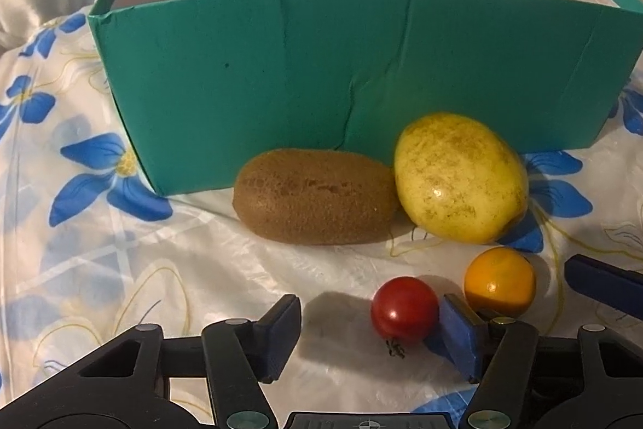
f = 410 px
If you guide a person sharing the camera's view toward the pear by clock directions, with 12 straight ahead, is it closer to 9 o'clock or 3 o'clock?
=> 3 o'clock.
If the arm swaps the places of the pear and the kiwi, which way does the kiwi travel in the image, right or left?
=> Right.
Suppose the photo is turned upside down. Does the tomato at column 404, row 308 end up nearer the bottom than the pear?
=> No.
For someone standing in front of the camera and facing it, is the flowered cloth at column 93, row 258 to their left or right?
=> Right.
